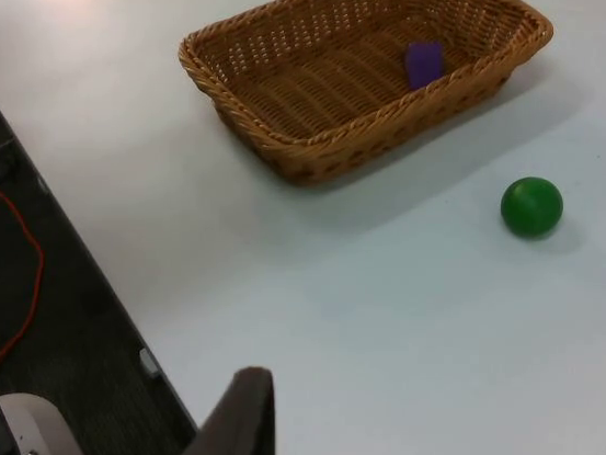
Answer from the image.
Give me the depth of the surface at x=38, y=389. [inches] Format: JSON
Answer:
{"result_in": 49.9}
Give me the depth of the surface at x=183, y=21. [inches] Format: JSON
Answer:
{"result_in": 28.7}
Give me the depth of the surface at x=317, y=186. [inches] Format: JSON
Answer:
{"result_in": 21.7}
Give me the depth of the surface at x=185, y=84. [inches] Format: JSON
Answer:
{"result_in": 25.6}
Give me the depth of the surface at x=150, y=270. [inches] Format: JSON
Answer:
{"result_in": 19.5}
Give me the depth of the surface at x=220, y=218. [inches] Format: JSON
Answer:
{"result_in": 20.9}
